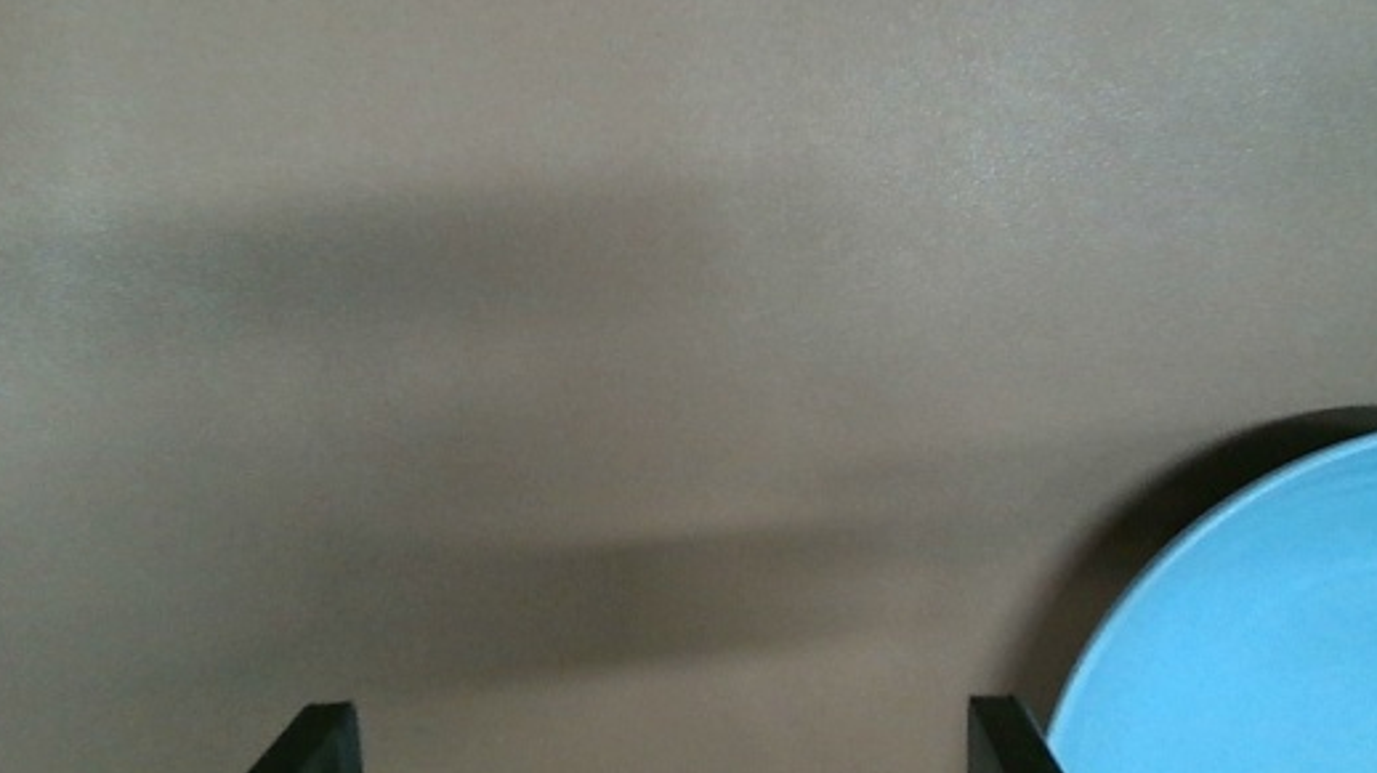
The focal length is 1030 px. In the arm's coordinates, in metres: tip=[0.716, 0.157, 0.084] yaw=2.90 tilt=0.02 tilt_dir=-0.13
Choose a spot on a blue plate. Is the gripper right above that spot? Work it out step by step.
Blue plate: at (1327, 691)
Spot straight below the gripper: (694, 542)
Offset right in the picture ~ 0.155 m
Offset up in the picture ~ -0.040 m
Picture right, in the arm's axes = (cos(yaw), sin(yaw)) = (cos(2.90), sin(2.90)) = (-0.971, 0.239)
Picture up, in the arm's axes = (-sin(yaw), cos(yaw)) = (-0.239, -0.971)
Move = offset right * picture right + offset up * picture up = 0.155 * (-0.971, 0.239) + (-0.040) * (-0.239, -0.971) = (-0.141, 0.076) m
Target = tip + move = (0.716, 0.157) + (-0.141, 0.076) = (0.575, 0.233) m
Length of the move = sqrt((-0.141)**2 + 0.076**2) = 0.160 m
Lined up (within 0.02 m)? 0.160 >= 0.02, so no
